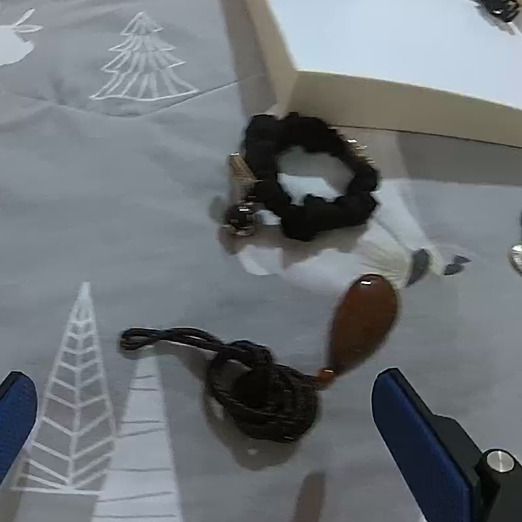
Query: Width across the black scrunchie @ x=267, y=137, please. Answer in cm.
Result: 6.2 cm.
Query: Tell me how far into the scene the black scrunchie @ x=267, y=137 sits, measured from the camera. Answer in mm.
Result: 166 mm.
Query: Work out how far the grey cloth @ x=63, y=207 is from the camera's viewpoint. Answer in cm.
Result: 16.5 cm.
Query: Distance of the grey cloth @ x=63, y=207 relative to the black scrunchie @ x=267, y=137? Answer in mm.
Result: 90 mm.
